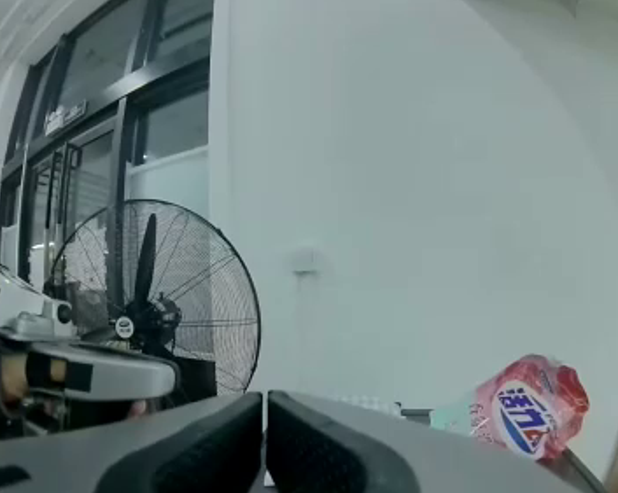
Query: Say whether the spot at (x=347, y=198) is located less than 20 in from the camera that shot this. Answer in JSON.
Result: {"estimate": false}
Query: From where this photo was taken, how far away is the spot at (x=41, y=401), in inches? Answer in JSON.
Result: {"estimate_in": 4.4}
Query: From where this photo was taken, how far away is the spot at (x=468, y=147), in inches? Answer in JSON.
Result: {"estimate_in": 33.0}
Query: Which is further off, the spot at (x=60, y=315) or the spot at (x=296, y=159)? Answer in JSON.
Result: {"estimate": "spot at (x=296, y=159)"}
